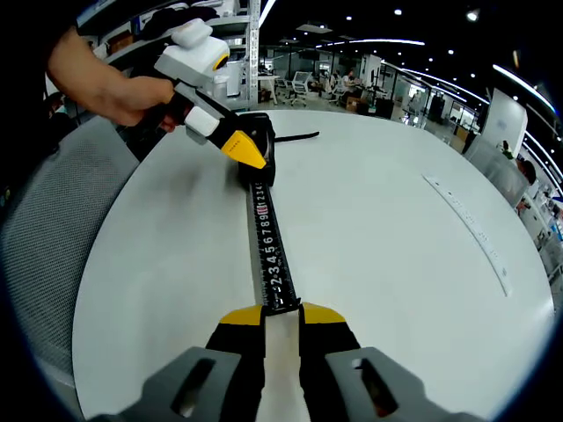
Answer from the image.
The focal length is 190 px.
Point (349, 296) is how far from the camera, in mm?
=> 139 mm
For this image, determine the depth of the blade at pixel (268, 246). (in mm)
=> 156 mm
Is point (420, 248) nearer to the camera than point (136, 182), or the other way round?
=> point (420, 248)
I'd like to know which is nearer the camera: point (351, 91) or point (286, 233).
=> point (286, 233)
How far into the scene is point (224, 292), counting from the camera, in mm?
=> 138 mm
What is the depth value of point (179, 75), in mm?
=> 131 mm
